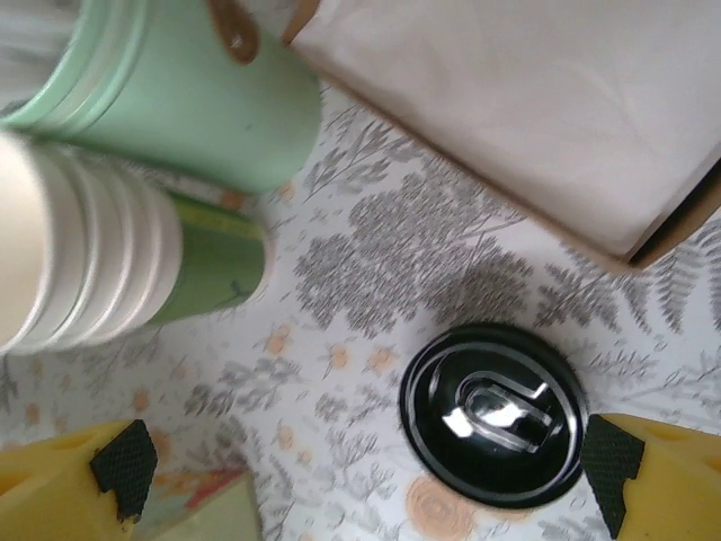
Compared with the fingertips, the green holder cup at (166, 83) sits off to the side by 8 cm to the left.
The lateral correction needed for the brown cardboard carrier is to the right.
The white napkin at (581, 104) is located 17 cm from the end effector's fingertips.
In camera coordinates, the green holder cup at (166, 83) has a depth of 18 cm.
As shown by the wrist cam, the gripper reaches the brown cardboard carrier in aim by moving up.
To line the gripper up with the green holder cup at (166, 83) in its own frame, it must move 7 cm up.
